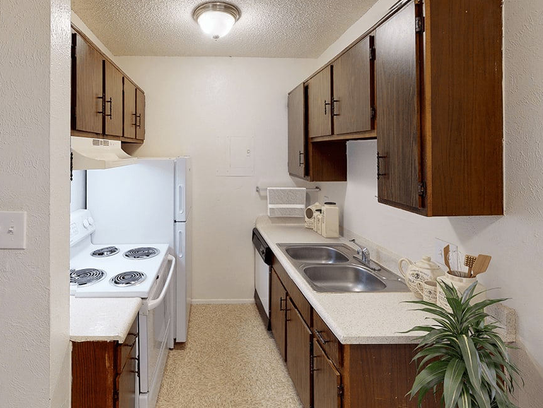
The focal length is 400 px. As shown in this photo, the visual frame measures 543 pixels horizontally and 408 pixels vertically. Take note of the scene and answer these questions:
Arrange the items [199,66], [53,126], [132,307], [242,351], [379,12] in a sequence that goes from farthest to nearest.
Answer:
[199,66] > [242,351] > [379,12] > [132,307] > [53,126]

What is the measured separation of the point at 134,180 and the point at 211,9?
1.37 metres

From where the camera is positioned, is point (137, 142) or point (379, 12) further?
point (137, 142)

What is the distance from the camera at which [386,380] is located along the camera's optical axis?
1507 millimetres

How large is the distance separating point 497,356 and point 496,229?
0.58m

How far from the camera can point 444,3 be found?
4.87 feet

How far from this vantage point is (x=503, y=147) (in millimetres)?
1514

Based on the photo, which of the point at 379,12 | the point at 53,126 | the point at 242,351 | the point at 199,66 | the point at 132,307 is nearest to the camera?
the point at 53,126

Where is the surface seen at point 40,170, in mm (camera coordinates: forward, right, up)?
(1270, -732, 105)

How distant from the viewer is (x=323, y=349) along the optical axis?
179cm

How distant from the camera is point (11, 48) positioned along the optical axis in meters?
1.26

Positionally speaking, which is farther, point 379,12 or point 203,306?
point 203,306

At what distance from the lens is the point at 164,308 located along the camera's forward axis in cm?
273

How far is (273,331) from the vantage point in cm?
326

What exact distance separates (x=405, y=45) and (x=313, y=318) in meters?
1.28

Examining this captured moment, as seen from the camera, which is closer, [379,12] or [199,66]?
[379,12]

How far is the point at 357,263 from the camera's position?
8.31ft

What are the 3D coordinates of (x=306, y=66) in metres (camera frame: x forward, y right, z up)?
(4.16, 0.35, 1.40)

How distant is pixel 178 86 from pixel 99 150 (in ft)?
6.27

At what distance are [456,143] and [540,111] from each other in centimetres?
27

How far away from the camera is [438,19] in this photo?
148 centimetres

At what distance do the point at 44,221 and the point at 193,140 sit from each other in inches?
114

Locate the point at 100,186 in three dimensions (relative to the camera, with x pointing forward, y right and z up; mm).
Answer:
(3092, -1317, 138)
